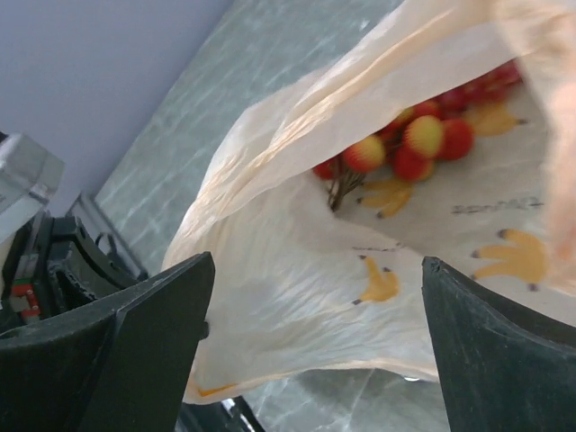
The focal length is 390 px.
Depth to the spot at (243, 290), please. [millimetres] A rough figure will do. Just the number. 280
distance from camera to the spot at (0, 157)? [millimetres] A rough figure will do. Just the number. 177
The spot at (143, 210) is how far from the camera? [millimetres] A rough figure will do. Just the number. 620
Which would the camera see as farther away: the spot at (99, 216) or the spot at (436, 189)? spot at (99, 216)
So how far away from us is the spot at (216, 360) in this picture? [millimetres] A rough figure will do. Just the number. 289
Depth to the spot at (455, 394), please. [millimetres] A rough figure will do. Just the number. 104
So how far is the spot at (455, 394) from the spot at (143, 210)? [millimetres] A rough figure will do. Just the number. 583
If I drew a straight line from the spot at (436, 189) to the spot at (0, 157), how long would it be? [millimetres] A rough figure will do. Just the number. 315
